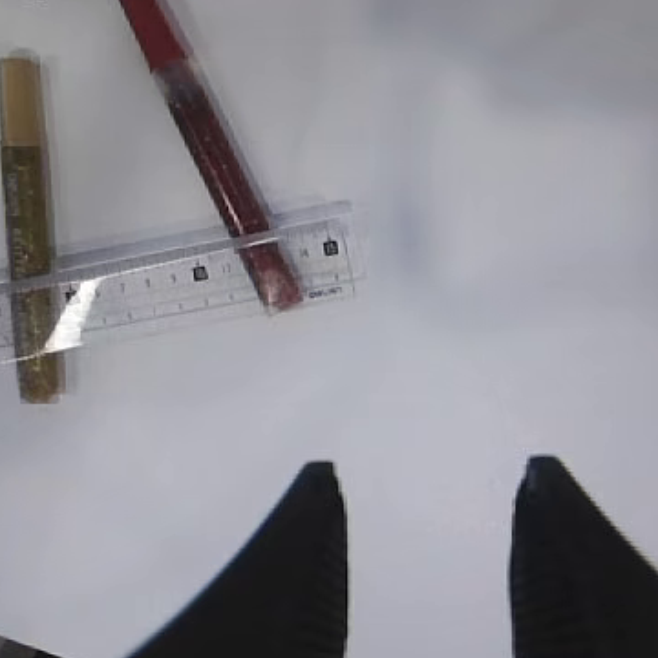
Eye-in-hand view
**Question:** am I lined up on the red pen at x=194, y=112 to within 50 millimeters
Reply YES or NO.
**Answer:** NO

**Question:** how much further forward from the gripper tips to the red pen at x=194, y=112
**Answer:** 8.9 inches

